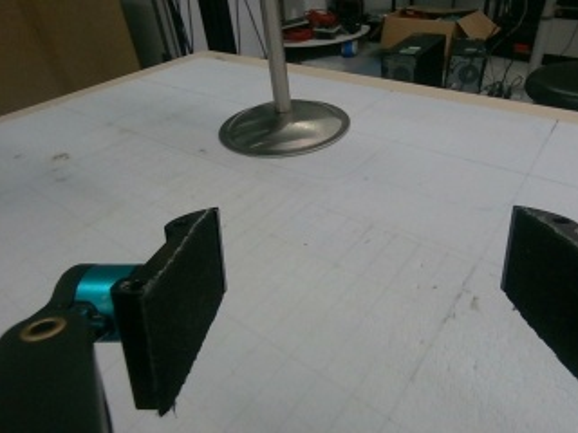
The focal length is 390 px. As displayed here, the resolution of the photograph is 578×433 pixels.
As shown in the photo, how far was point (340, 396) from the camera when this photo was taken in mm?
191

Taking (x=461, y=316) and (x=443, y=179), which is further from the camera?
(x=443, y=179)

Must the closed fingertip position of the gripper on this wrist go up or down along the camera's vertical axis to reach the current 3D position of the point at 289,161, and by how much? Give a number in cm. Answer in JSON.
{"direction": "up", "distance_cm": 6.0}

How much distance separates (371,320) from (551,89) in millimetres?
1086

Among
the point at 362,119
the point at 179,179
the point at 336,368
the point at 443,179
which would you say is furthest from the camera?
the point at 362,119

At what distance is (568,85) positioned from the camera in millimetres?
983

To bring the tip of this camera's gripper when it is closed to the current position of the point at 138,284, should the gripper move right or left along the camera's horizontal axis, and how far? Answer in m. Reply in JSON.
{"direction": "left", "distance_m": 0.045}

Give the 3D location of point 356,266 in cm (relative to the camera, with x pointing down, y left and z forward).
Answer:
(3.3, -4.6, 26.0)

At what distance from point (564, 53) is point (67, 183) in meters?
2.024

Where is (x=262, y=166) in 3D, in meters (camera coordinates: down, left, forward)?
(-0.048, 0.024, 0.380)

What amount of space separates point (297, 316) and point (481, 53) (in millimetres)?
1807

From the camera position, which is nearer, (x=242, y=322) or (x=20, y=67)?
(x=242, y=322)

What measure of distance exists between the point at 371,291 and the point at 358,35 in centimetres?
327.7

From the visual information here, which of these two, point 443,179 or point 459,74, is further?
point 459,74

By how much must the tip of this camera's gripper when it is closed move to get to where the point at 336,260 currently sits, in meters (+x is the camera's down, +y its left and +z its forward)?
(0.024, -0.014, 0.155)

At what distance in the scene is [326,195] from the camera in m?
0.329

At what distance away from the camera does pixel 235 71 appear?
641 mm

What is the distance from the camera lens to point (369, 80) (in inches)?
21.78

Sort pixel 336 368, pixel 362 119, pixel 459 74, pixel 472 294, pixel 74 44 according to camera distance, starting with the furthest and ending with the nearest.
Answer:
pixel 74 44 → pixel 459 74 → pixel 362 119 → pixel 472 294 → pixel 336 368

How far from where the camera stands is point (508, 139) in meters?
0.373

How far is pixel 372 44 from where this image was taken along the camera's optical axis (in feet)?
10.716

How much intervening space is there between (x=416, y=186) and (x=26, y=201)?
1.146ft

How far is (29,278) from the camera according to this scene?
288 mm

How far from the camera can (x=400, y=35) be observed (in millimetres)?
2662

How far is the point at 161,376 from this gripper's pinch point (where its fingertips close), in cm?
6.1

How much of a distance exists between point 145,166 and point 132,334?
1.190 ft

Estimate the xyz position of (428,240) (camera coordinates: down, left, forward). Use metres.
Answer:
(0.017, -0.099, 0.270)
